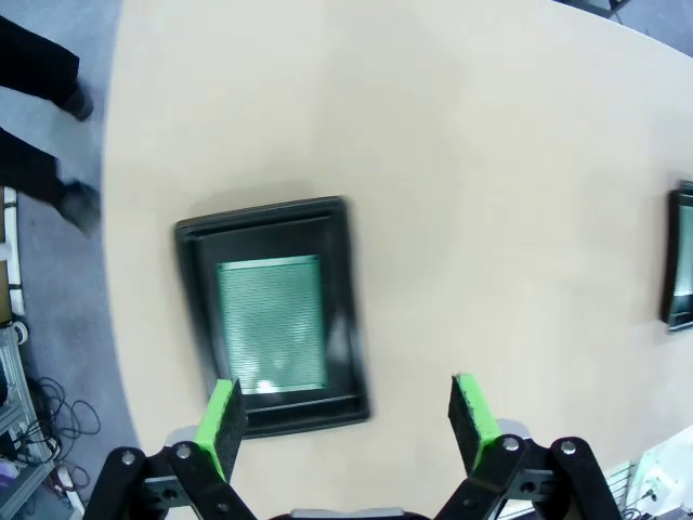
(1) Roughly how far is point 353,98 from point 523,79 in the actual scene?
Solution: 170 millimetres
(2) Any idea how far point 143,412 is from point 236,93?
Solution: 304 millimetres
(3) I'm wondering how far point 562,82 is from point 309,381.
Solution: 385 millimetres
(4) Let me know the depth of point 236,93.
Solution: 294 millimetres
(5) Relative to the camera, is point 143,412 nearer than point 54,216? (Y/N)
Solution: Y
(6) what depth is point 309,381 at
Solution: 333 millimetres
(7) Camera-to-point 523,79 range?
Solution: 321 millimetres
